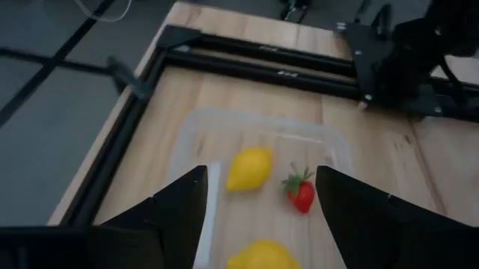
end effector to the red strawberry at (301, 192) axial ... 0.133 m.
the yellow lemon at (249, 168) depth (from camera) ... 0.260 m.
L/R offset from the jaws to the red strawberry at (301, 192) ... 0.055 m right.
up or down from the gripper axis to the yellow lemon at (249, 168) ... Down.
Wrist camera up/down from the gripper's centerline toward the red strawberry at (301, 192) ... Down.
